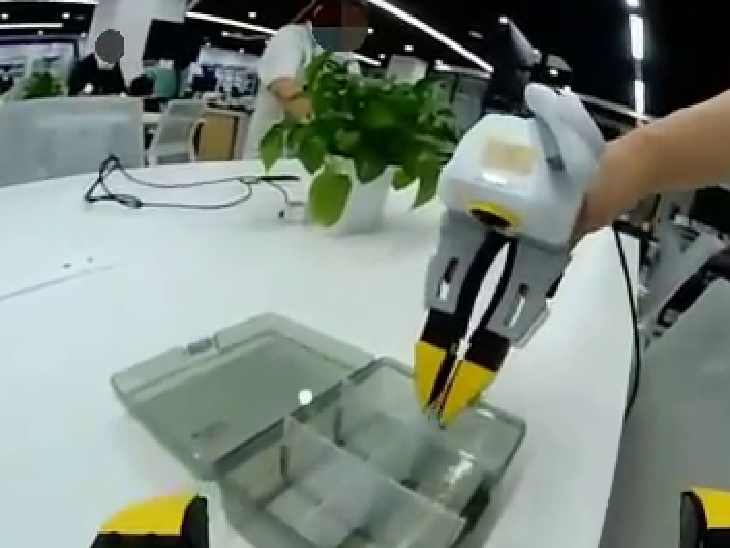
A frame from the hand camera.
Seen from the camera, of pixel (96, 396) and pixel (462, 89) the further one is pixel (462, 89).
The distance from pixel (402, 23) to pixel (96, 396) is 5848 mm.
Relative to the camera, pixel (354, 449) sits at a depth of 279 mm.
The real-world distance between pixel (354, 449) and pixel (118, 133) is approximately 1162 mm.
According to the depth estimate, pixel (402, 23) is 5026 mm from the camera.
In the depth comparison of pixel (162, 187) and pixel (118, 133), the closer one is pixel (162, 187).
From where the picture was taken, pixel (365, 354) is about 325 mm away.
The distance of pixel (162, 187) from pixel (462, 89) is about 5122 mm.
